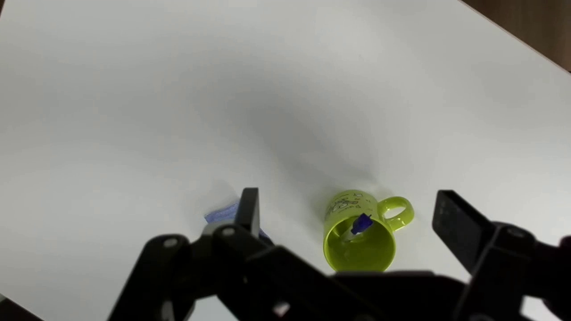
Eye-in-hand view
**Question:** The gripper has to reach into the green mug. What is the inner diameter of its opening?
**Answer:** 81 mm

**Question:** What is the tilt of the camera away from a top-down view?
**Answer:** 16 degrees

